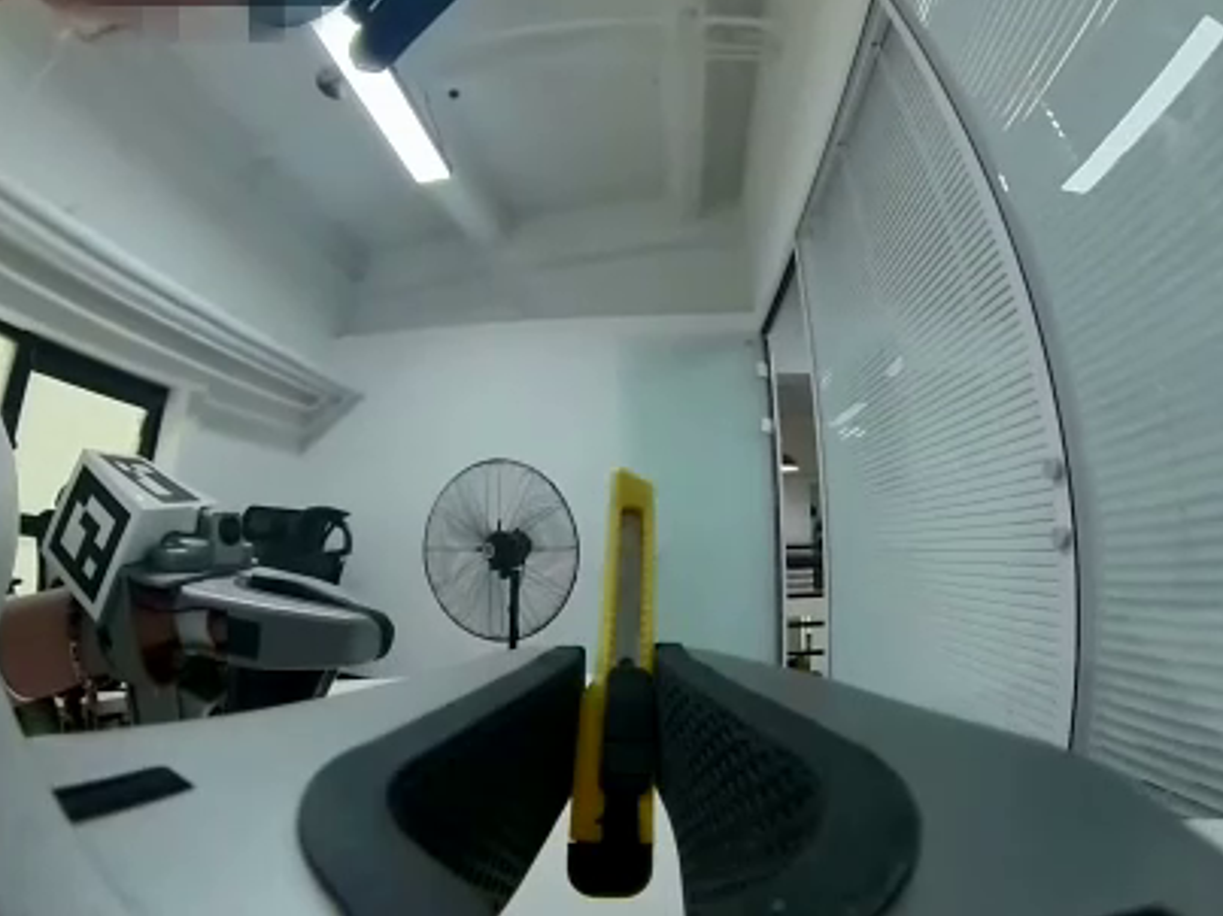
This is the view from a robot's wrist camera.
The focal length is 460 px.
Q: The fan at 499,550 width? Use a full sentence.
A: The breadth of the fan at 499,550 is about 28.6 in.
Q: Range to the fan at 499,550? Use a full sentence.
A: The distance between the lens and the fan at 499,550 is 75.4 in.
